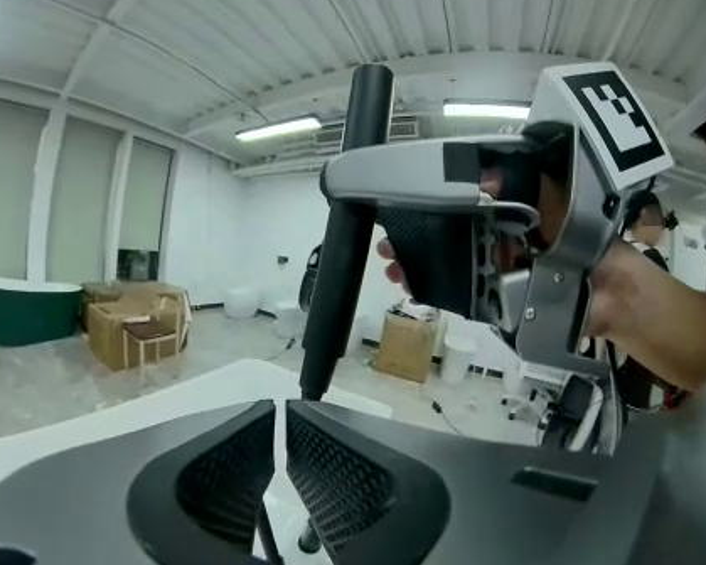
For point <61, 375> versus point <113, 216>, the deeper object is point <113, 216>.
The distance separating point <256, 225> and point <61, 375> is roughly 389cm.
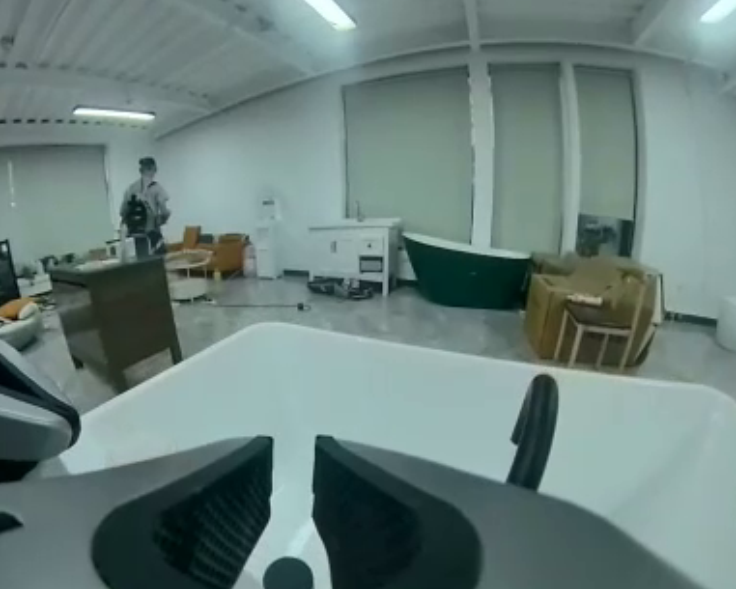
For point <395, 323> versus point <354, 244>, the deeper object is point <354, 244>.
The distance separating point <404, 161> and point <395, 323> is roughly 214cm.
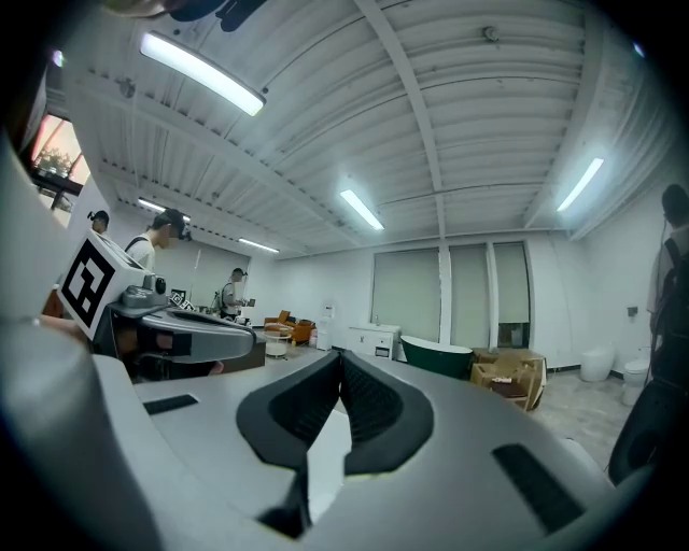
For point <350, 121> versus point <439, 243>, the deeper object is point <439, 243>.
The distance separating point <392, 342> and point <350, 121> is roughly 351cm.
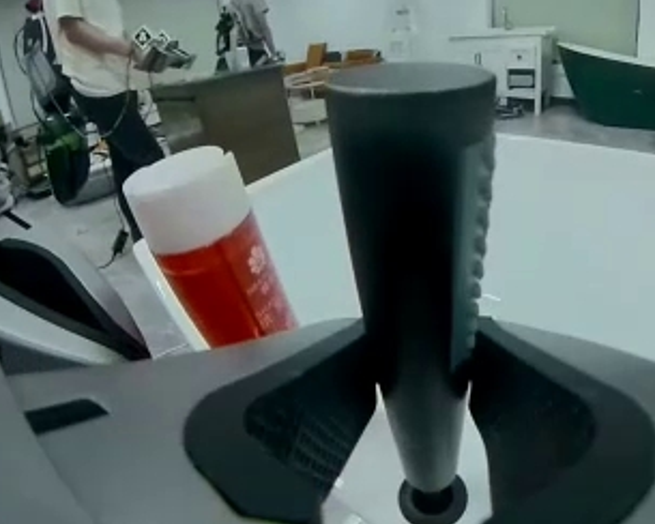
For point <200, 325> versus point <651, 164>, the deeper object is point <651, 164>.
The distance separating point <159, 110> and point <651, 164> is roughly 241cm.
